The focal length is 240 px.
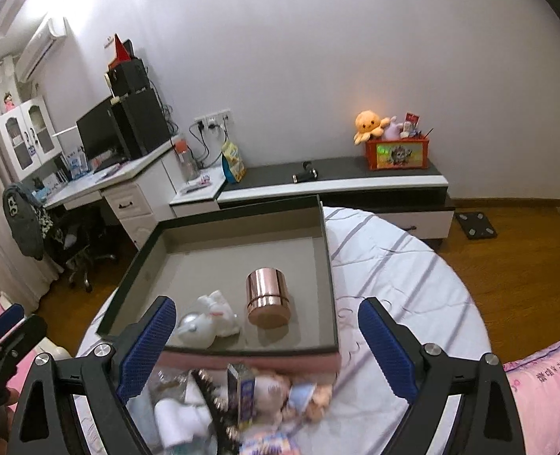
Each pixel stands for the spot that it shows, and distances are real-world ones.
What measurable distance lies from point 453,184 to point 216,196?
1.469 m

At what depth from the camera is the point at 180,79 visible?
1.165 meters

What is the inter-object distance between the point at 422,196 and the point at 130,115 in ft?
5.039

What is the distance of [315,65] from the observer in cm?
105.1

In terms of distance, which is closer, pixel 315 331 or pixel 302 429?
pixel 302 429

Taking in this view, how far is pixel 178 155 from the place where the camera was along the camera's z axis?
1333 millimetres

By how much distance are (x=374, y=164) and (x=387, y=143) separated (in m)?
0.130

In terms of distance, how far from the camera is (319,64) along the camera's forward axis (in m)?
1.043

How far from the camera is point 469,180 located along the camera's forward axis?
122.9cm

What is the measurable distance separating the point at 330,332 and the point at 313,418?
0.093 metres

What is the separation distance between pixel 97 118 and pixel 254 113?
1.090 metres

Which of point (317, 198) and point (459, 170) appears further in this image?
point (459, 170)

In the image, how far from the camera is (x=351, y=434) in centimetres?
14.4

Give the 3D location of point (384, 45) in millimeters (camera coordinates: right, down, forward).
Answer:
(550, -935, 904)

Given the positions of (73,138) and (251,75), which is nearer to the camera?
(251,75)

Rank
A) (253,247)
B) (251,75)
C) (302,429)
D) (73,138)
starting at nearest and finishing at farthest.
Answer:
1. (302,429)
2. (253,247)
3. (251,75)
4. (73,138)

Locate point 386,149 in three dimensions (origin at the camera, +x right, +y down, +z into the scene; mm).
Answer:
(518, -377, 1063)

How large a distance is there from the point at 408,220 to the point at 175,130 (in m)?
1.446

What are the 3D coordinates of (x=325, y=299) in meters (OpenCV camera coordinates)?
(0.053, 0.082, 0.269)

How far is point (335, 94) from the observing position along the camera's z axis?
1.131 metres

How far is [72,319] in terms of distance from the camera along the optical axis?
3.967 feet

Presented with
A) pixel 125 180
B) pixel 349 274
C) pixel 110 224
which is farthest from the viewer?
pixel 110 224

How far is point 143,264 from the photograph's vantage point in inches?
13.13
